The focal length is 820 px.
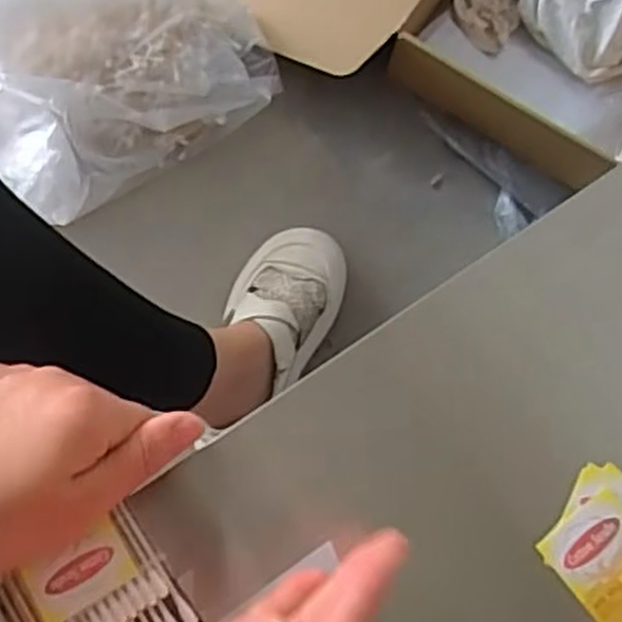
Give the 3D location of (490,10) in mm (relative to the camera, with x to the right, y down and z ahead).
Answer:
(193, -328, 892)

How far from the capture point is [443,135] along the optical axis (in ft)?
2.814

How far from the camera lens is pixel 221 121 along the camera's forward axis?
32.69 inches

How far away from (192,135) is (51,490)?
606 mm

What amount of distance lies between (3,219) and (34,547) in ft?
0.738

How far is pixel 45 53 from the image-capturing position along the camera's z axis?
781mm

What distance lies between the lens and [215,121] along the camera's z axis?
32.45 inches

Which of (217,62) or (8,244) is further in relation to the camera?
(217,62)

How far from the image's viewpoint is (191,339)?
632 mm

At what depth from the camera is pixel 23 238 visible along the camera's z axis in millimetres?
472

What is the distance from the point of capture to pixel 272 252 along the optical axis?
79.2 cm

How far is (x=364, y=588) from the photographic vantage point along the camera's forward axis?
0.916ft

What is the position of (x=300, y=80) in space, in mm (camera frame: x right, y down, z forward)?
(-12, -242, 849)

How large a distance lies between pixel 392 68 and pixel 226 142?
18.9 centimetres

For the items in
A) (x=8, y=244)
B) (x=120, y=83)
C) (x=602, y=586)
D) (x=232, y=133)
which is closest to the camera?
(x=602, y=586)

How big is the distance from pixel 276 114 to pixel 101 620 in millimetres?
641

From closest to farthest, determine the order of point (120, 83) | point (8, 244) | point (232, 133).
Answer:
1. point (8, 244)
2. point (120, 83)
3. point (232, 133)

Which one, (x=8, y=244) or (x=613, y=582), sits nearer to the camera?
(x=613, y=582)

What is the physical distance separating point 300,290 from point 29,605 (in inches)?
19.25

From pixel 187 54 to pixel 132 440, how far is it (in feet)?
1.885

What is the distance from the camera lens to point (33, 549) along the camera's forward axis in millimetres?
293

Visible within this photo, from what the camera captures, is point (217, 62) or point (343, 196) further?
point (343, 196)

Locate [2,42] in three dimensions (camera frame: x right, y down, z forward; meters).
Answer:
(-0.268, -0.233, 0.683)
